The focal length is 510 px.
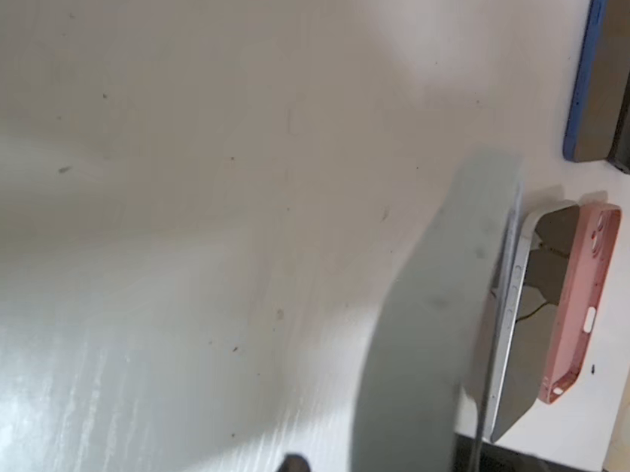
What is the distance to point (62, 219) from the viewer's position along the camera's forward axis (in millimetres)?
125

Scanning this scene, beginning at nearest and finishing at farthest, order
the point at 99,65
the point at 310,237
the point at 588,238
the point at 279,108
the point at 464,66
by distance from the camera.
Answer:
the point at 99,65 < the point at 279,108 < the point at 310,237 < the point at 464,66 < the point at 588,238

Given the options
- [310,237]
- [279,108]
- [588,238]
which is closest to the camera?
[279,108]

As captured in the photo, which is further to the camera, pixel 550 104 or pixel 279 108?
pixel 550 104

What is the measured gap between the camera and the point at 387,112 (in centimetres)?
18.0

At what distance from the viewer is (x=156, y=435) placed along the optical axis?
157 millimetres

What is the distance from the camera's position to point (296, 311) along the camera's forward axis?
17.9 centimetres

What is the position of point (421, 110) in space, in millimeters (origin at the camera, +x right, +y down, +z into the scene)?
(43, -47, 193)

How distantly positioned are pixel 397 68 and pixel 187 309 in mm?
103

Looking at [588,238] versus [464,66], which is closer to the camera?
[464,66]

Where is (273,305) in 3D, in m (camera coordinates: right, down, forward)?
(-0.011, 0.021, 0.171)

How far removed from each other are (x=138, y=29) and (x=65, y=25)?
0.57 inches

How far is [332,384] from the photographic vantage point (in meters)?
0.20

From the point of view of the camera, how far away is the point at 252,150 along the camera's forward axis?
0.15 meters

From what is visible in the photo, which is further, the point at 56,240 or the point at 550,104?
the point at 550,104

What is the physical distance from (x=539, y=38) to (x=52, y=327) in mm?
234

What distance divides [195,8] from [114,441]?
107 millimetres

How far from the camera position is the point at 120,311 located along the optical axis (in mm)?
140

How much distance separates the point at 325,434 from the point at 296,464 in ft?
0.40

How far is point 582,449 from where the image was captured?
525 mm

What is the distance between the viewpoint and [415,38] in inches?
7.05

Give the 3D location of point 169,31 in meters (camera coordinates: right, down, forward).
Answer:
(-0.033, -0.046, 0.126)

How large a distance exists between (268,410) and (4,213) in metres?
0.10
